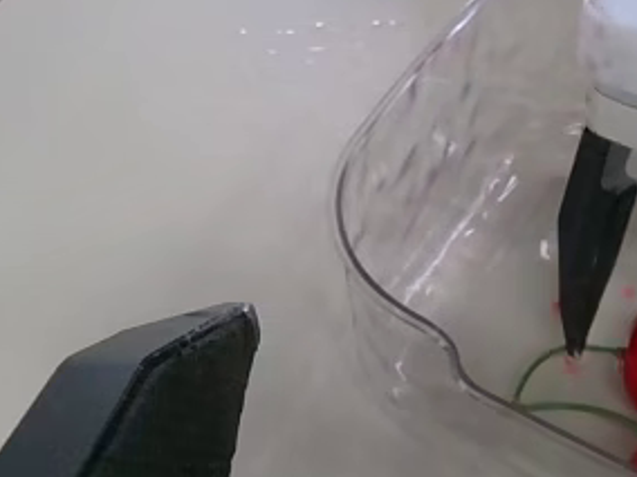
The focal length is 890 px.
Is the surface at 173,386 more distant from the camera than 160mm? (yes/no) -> No.
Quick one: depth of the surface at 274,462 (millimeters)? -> 246mm.
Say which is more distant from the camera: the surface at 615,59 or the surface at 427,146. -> The surface at 427,146.
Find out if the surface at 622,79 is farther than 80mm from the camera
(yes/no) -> Yes.
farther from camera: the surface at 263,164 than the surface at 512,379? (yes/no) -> Yes.
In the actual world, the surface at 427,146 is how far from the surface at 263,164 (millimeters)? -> 57mm.
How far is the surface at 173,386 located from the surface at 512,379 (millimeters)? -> 191mm.
